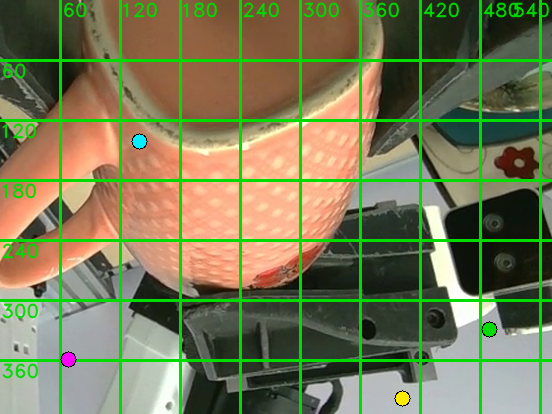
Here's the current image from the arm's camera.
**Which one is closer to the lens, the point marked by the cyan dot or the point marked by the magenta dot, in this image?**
The closer one is the point marked by the cyan dot.

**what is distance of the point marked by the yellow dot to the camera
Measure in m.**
0.675 meters.

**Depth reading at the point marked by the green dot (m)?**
Estimated at 0.717 meters.

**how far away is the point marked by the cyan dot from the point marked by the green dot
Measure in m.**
Around 0.708 meters, point to point.

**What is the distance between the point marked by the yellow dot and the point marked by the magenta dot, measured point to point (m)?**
Best guess: 0.465 meters.

